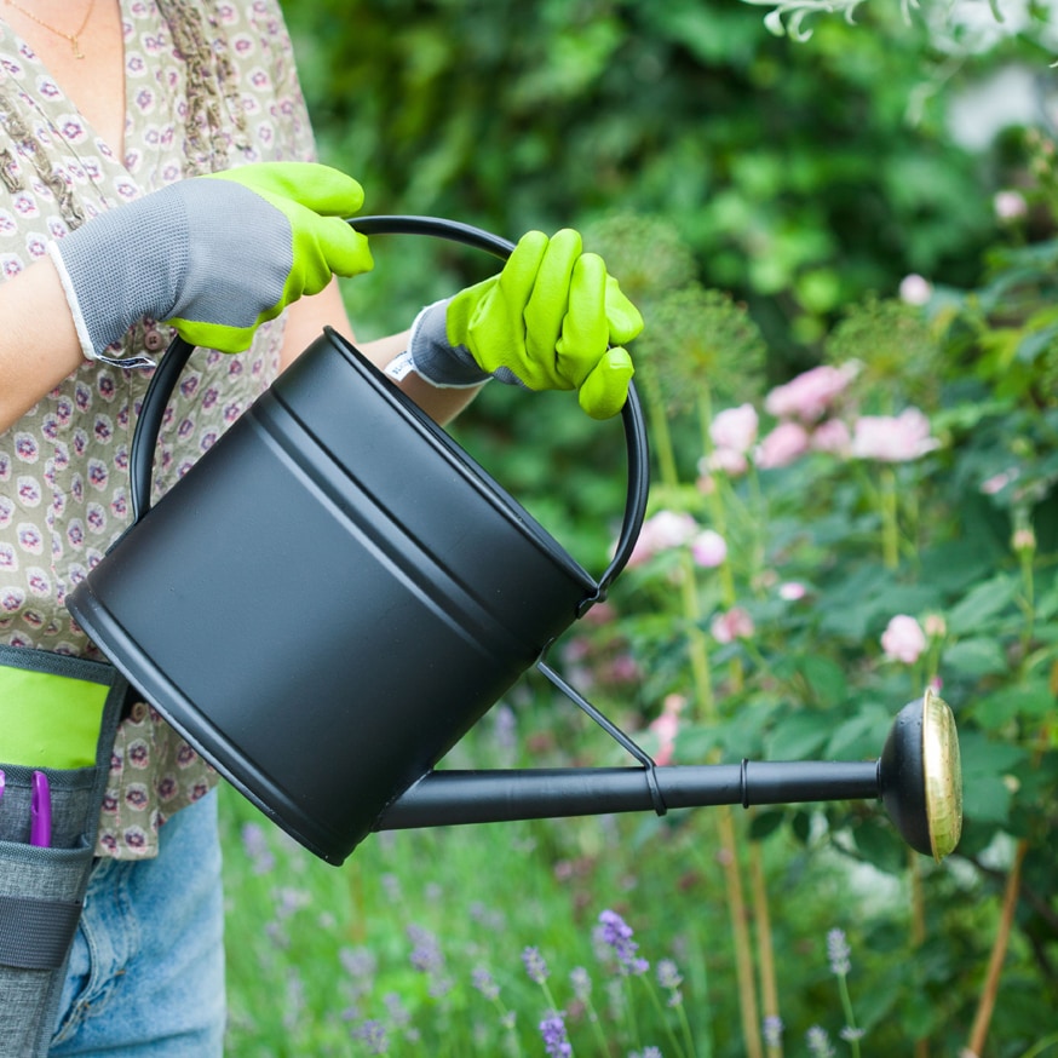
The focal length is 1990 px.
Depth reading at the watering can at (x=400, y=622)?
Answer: 1106 mm.
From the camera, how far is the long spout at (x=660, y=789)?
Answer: 1130 mm.
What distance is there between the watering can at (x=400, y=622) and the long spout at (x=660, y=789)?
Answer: 177 mm.
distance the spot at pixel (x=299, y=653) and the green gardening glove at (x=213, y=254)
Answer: 227 mm.
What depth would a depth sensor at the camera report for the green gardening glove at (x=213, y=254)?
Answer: 1109 mm.
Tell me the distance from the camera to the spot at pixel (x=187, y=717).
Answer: 1102 mm.
